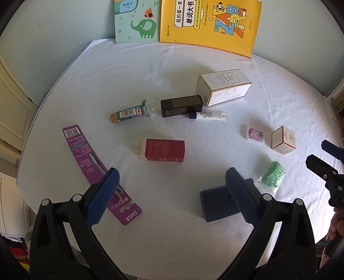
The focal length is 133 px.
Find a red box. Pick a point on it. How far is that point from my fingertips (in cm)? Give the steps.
Where the fingertips would meet: pixel (172, 169), depth: about 13.1 cm
Red box: pixel (163, 150), depth: about 19.4 cm
Forward = object depth - fingertip depth = 19.4 - 13.1 = 6.3 cm
Right of the fingertips: about -1.3 cm
Down from the fingertips: about -1.2 cm
Distance = sqrt(forward^2 + right^2 + down^2) = sqrt(6.3^2 + (-1.3)^2 + (-1.2)^2) = 6.5 cm
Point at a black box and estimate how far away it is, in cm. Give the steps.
Position in the image: (181, 106)
Edge pixels: (161, 109), (203, 102)
Apparent size = sqrt((203 - 161)^2 + (109 - 102)^2) = 43 px
Physical size: about 7.8 cm
Distance from the camera = focal length * physical size / apparent size = 133 * 7.8 / 43 = 24.1 cm
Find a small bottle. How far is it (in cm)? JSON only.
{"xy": [131, 112], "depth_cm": 23.0}
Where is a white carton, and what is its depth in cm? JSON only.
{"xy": [223, 86], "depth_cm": 22.3}
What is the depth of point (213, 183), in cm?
19.9
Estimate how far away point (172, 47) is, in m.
0.362
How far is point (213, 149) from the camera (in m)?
0.224
